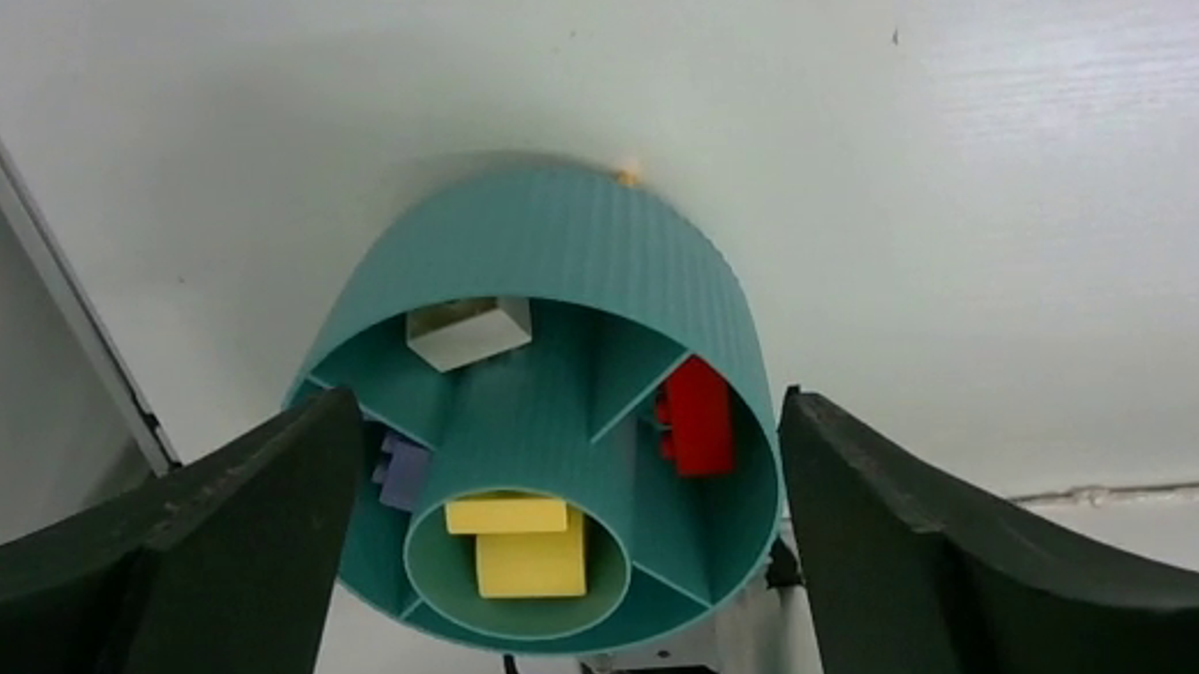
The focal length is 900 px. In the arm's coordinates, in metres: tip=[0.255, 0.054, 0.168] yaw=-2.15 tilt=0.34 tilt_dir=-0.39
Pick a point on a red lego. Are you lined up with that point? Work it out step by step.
Red lego: at (693, 403)
Spot straight below the gripper: (617, 94)
Error right in the image: about 0.027 m
Error up in the image: about -0.082 m
Image right, in the arm's axes = (cos(yaw), sin(yaw)) = (cos(-2.15), sin(-2.15)) = (-0.547, -0.837)
Image up, in the arm's axes = (-sin(yaw), cos(yaw)) = (0.837, -0.547)
Move = error right * image right + error up * image up = 0.027 * (-0.547, -0.837) + (-0.082) * (0.837, -0.547) = (-0.083, 0.022) m
Goal = tip + move = (0.255, 0.054) + (-0.083, 0.022) = (0.172, 0.076) m
Length of the move = sqrt((-0.083)^2 + 0.022^2) = 0.086 m
Lined up (within 0.02 m)? 0.086 >= 0.02, so no
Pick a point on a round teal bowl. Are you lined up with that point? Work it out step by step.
Round teal bowl: at (631, 293)
Spot straight below the gripper: (617, 94)
Error right in the image: about 0.009 m
Error up in the image: about -0.024 m
Image right, in the arm's axes = (cos(yaw), sin(yaw)) = (cos(-2.15), sin(-2.15)) = (-0.547, -0.837)
Image up, in the arm's axes = (-sin(yaw), cos(yaw)) = (0.837, -0.547)
Move = error right * image right + error up * image up = 0.009 * (-0.547, -0.837) + (-0.024) * (0.837, -0.547) = (-0.025, 0.006) m
Goal = tip + move = (0.255, 0.054) + (-0.025, 0.006) = (0.230, 0.060) m
Length of the move = sqrt((-0.025)^2 + 0.006^2) = 0.026 m
Lined up (within 0.02 m)? 0.026 >= 0.02, so no
